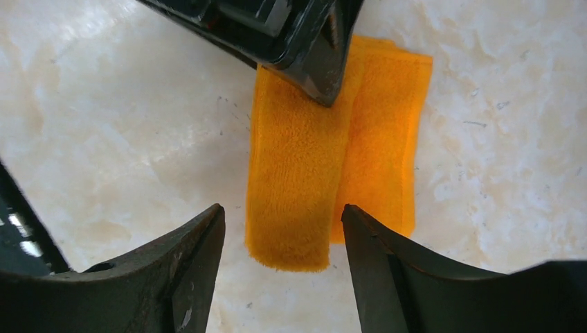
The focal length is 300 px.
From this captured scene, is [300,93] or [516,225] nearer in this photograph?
[300,93]

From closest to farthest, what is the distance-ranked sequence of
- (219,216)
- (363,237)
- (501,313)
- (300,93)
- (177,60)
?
(501,313)
(363,237)
(219,216)
(300,93)
(177,60)

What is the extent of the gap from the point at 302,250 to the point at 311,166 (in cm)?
4.6

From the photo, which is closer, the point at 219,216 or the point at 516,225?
the point at 219,216

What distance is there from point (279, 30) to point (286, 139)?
81mm

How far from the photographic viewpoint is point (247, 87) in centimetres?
18.5

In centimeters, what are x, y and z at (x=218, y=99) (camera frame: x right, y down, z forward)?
(-4.6, -4.2, 18.3)

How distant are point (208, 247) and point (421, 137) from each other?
162 millimetres

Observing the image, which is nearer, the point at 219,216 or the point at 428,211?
the point at 219,216

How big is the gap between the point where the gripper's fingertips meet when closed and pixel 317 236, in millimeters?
26

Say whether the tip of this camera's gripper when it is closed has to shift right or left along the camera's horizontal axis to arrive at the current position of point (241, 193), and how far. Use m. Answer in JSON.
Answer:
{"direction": "left", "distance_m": 0.030}

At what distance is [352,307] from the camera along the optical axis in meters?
0.219

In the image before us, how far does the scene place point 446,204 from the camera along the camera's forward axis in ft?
0.721

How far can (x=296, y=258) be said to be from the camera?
16.1 centimetres

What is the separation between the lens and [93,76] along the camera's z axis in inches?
6.69

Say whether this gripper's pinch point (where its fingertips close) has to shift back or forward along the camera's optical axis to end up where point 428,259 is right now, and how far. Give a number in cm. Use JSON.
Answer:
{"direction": "back", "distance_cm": 7.0}

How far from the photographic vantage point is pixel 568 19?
8.46 inches

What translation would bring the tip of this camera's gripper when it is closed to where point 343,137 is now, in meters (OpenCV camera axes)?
(0.032, -0.038, 0.017)

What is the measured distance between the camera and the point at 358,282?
117 mm

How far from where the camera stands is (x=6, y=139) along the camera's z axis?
0.167 m

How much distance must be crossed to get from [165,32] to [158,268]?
150mm

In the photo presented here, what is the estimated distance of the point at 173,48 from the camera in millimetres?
175

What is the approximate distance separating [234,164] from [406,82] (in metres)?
0.119

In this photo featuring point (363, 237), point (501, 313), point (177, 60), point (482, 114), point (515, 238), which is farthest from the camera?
point (515, 238)

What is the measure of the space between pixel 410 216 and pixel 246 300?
0.412 ft

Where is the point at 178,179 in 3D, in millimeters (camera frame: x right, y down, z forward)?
(-72, 7, 186)

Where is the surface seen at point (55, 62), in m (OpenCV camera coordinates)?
(-0.134, -0.059, 0.166)
